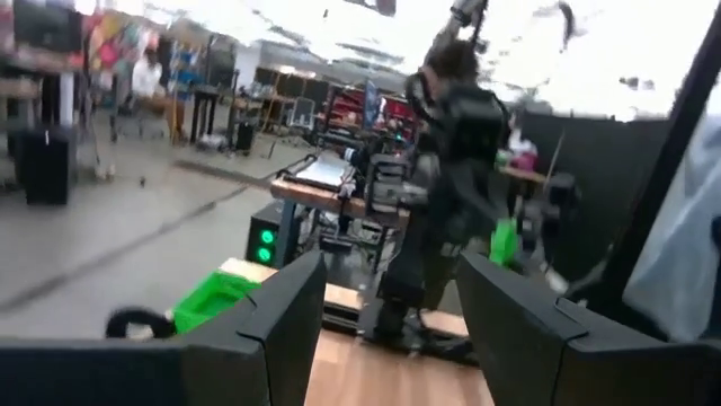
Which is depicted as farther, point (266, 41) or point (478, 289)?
point (266, 41)

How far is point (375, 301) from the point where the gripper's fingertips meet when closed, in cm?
74.0

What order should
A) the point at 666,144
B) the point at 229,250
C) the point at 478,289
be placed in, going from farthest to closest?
1. the point at 229,250
2. the point at 666,144
3. the point at 478,289

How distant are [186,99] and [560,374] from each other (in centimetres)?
627.6

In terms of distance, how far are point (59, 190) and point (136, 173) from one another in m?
1.278

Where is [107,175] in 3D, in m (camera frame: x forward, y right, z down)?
(3.746, -2.644, -0.316)

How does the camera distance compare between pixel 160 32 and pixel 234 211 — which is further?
pixel 160 32

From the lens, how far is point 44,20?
333.9 cm

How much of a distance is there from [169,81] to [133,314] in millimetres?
5800

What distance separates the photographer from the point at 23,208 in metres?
2.772

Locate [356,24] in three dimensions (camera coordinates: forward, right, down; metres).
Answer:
(5.272, -0.090, -2.633)

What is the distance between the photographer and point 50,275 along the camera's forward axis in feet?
6.778

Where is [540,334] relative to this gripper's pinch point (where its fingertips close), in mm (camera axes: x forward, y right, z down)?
(-43, 22, 4)

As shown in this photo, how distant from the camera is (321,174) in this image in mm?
2090

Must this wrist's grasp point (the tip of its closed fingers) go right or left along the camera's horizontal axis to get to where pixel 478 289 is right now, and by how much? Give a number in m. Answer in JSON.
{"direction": "right", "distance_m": 0.018}

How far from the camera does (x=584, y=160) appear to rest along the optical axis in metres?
3.556

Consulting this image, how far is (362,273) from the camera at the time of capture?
2834 millimetres

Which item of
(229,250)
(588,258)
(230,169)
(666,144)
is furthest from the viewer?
(230,169)

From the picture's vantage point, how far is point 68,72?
11.092 feet

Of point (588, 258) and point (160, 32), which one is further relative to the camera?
point (160, 32)

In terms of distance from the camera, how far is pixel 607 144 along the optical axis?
3.338 metres

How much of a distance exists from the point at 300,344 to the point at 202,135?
619.5 cm

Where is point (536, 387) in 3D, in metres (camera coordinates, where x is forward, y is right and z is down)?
(0.068, 0.033, 0.034)

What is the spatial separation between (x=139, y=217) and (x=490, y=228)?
11.318ft

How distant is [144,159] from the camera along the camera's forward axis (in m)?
4.676

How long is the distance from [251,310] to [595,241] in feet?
12.532

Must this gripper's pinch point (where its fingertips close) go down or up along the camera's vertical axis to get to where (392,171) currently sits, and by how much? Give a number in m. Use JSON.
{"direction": "up", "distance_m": 0.053}
